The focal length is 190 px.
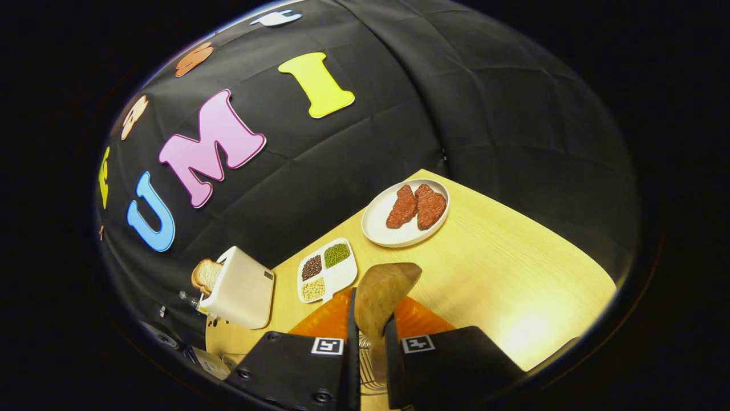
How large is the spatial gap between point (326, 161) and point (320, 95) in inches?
10.22

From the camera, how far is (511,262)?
0.185 meters

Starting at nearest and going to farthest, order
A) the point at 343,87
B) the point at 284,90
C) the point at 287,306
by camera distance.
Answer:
the point at 287,306
the point at 284,90
the point at 343,87

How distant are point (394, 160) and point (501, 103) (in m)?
0.477

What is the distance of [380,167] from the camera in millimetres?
630

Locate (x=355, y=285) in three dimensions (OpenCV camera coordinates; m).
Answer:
(-0.019, 0.154, 0.306)

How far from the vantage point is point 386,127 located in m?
0.585

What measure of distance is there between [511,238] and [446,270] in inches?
4.67

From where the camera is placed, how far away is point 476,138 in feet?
1.811

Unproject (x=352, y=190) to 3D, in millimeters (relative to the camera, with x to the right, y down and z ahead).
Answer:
(-46, -76, 618)

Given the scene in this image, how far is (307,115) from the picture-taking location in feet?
1.551

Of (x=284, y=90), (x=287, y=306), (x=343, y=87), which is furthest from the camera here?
(x=343, y=87)

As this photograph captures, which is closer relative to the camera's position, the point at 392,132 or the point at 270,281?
the point at 270,281

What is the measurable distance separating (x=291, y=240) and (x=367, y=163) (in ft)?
1.303

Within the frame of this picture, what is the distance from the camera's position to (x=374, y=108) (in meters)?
0.544

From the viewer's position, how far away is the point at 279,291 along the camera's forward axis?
0.395m

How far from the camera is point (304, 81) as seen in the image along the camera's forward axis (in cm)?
42.1

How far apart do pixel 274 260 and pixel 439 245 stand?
569mm

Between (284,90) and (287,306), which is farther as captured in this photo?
(284,90)

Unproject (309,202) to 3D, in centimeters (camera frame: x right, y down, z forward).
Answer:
(-18.3, -2.7, 57.4)

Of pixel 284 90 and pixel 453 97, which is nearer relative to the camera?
pixel 284 90

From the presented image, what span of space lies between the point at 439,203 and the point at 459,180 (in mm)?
535

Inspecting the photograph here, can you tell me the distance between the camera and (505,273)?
0.591 feet
